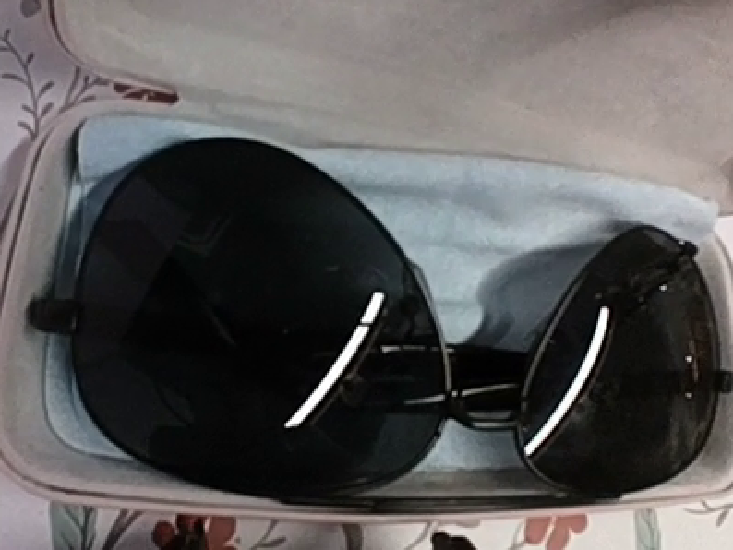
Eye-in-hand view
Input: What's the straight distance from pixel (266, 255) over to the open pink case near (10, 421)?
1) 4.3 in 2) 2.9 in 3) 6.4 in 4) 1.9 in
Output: 4
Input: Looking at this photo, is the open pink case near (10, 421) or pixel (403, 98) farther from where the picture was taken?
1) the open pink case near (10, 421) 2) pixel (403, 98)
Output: 2
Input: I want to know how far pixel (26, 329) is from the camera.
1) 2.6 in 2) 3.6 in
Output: 2
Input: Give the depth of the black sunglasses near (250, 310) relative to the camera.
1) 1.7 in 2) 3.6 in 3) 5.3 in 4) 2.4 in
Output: 2
